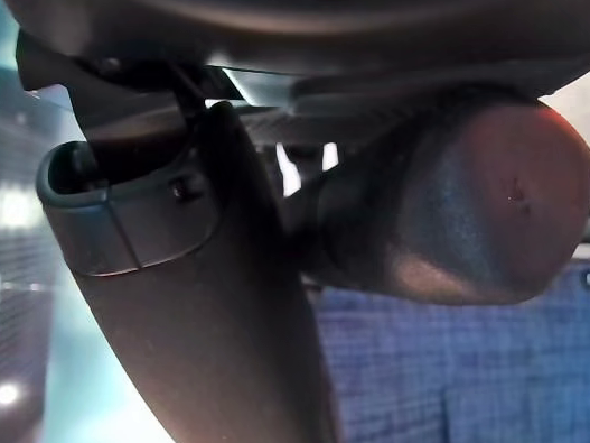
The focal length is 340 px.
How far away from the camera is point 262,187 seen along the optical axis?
7.0 cm

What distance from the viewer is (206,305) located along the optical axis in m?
0.068

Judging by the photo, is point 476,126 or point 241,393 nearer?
point 476,126

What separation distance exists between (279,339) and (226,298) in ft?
0.052

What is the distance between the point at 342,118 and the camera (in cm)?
6.8

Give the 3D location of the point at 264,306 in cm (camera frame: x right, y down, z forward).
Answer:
(-0.6, 1.8, 7.1)

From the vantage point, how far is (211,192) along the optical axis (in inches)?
2.45

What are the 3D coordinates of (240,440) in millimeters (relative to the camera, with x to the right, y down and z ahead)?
(-13, 52, 79)

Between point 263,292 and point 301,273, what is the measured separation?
14 mm

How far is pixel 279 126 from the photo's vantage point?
0.267 feet

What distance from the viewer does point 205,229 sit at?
0.209ft

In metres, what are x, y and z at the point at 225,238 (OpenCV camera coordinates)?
(-0.013, 0.003, 0.065)

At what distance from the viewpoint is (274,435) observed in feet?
0.259

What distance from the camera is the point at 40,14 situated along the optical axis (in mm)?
51

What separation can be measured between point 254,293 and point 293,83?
0.040 meters

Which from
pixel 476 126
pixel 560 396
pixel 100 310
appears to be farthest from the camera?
pixel 560 396

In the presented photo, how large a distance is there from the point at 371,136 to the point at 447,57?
0.068 feet

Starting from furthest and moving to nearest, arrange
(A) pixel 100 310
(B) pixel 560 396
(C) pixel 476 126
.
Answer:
(B) pixel 560 396 → (A) pixel 100 310 → (C) pixel 476 126

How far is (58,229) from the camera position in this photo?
64mm

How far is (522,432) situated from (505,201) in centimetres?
26.0

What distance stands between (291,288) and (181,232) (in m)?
0.027

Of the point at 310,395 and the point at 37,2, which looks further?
the point at 310,395

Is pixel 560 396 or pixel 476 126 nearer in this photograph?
pixel 476 126
